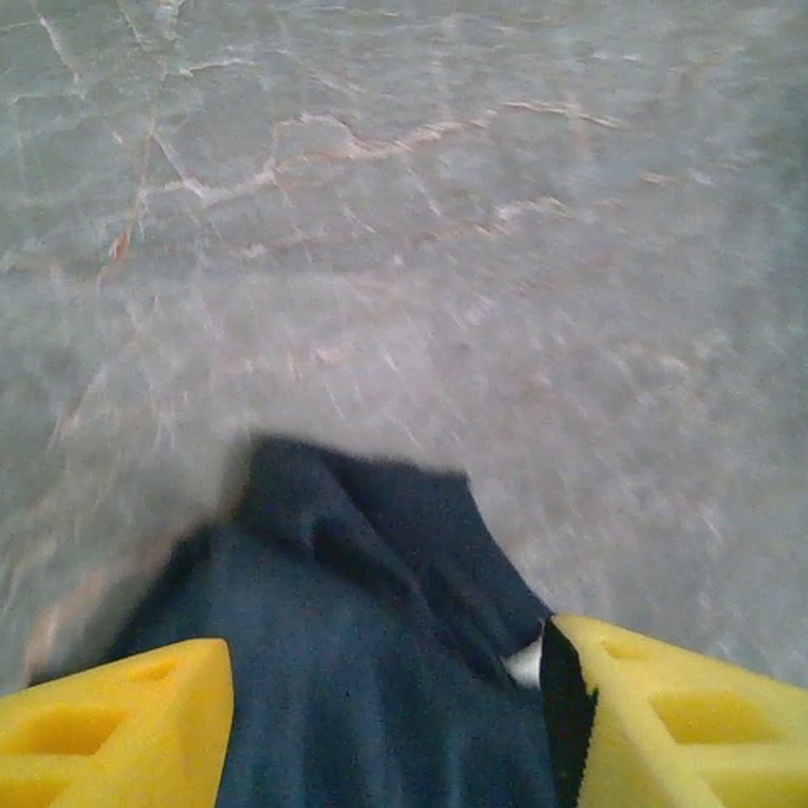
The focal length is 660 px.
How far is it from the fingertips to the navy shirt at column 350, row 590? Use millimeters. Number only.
119

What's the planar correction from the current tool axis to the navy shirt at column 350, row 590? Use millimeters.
10 left / 72 down

